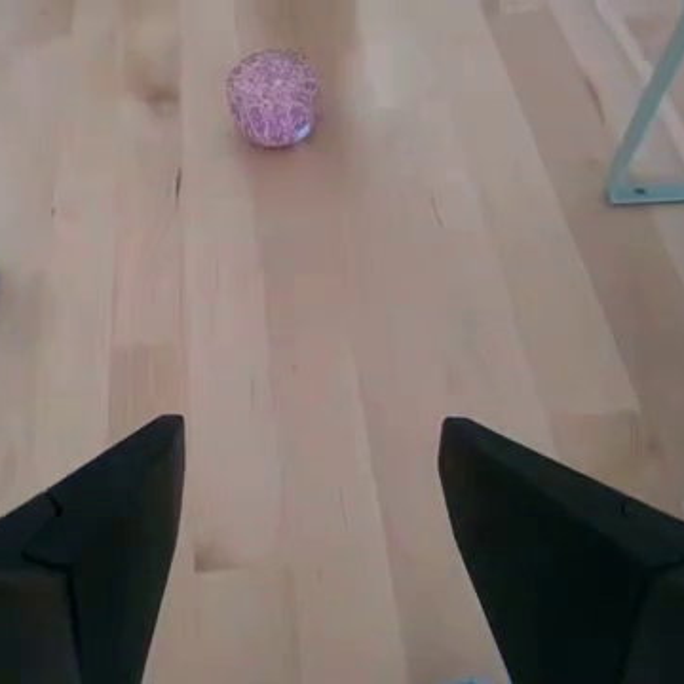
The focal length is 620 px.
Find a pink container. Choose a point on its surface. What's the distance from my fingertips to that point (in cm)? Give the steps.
Where the fingertips would meet: pixel (321, 443), depth ≈ 10.9 cm
Pink container: pixel (274, 78), depth ≈ 40.1 cm
Ahead = object depth - fingertip depth = 40.1 - 10.9 = 29.2 cm
Right of the fingertips ≈ -0.2 cm
Down from the fingertips ≈ -18.8 cm
Straight-line distance = √(ahead² + right² + down²) = √(29.2² + (-0.2)² + (-18.8)²) = 34.7 cm
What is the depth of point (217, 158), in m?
0.429
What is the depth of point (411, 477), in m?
0.311
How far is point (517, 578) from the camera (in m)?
0.081
